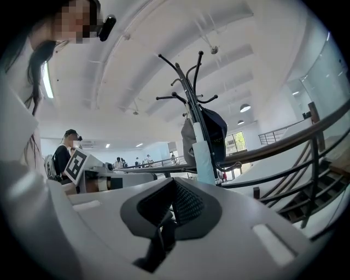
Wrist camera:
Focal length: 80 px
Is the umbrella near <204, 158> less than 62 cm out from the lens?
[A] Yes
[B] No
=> A
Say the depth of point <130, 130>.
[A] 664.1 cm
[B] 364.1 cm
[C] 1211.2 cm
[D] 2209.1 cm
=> B
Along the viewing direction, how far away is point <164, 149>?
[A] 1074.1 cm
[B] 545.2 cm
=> B
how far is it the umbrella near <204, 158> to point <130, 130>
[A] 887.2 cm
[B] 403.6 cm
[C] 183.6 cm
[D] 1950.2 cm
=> B
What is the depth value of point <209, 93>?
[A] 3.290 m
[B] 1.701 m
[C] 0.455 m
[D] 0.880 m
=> A
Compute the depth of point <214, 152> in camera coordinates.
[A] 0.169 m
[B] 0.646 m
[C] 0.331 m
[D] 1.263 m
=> C
